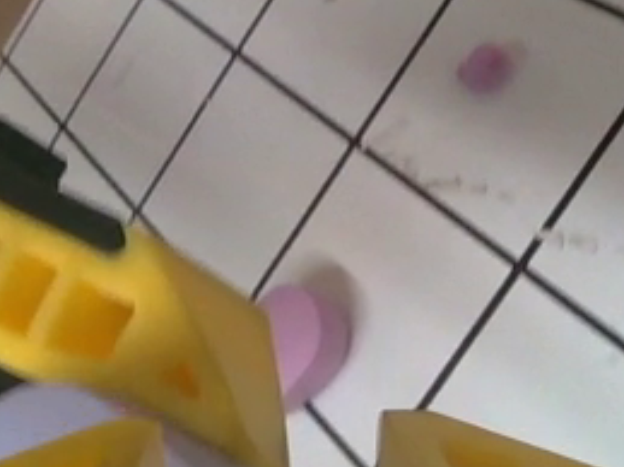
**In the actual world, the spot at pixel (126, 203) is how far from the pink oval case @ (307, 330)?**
Straight line: 168 mm.

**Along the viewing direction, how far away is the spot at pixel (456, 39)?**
405 mm, roughly.

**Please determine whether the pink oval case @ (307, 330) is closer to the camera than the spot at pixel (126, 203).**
yes

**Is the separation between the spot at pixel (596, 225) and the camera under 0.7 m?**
yes

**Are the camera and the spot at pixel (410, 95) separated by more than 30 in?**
no

